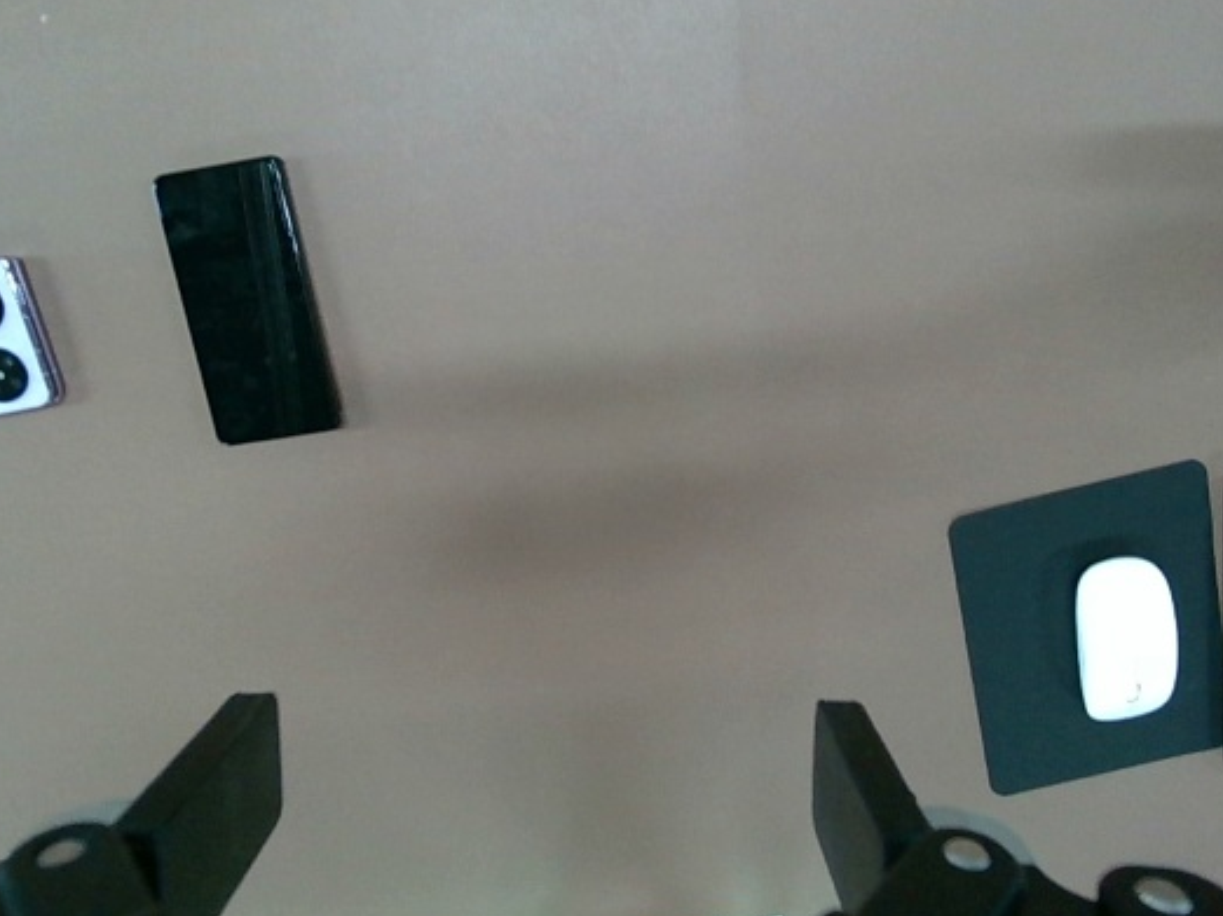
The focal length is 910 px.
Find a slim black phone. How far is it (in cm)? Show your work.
Pixel: (233, 235)
Edge pixels: (216, 167), (281, 436)
Span in the image = √((281 − 216)² + (436 − 167)²) = 277 px
Actual span ≈ 15.3 cm
Distance = focal length × actual span ÷ span in the image = 910 × 15.3 ÷ 277 = 50.3 cm
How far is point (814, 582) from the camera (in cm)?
56.2
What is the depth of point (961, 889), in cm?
9.7
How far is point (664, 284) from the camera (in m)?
0.518
